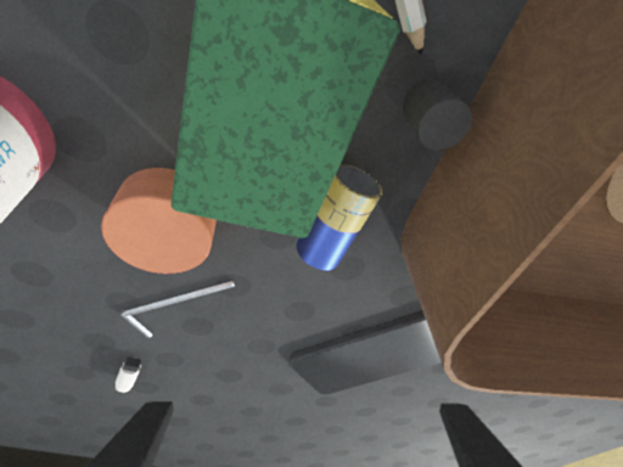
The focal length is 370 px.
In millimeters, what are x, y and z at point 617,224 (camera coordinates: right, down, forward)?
(182, -5, 217)

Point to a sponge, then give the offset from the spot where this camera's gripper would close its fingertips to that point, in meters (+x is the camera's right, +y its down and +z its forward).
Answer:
(274, 106), offset (-0.011, -0.089, 0.024)

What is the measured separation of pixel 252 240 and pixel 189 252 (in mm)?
41

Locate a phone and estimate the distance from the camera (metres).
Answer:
[366,355], 0.288 metres

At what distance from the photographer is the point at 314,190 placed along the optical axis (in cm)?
14.6

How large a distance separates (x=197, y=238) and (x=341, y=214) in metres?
0.07

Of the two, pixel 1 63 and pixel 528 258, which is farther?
pixel 1 63

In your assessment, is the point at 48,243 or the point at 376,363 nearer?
the point at 48,243

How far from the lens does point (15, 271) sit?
21.4 centimetres

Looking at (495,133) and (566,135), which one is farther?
(495,133)

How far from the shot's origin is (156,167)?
175 millimetres

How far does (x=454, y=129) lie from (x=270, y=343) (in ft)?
0.68

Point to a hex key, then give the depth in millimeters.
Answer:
[168,302], 236 millimeters

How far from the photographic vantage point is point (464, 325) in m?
0.15

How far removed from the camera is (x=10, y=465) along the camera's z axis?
42.6 centimetres

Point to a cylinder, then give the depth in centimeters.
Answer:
(155, 225), 16.8 centimeters

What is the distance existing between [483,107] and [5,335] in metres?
0.33

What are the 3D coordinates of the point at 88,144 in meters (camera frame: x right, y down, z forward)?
(-0.101, -0.040, 0.165)

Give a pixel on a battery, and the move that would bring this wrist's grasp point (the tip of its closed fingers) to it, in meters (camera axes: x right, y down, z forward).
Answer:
[340,218], offset (0.015, -0.054, 0.073)

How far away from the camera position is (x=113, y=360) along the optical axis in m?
0.28

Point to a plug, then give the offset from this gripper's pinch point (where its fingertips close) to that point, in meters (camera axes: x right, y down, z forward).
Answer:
[128, 373], offset (-0.137, 0.059, 0.177)

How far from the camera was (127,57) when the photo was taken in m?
0.14

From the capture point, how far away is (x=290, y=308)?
255mm
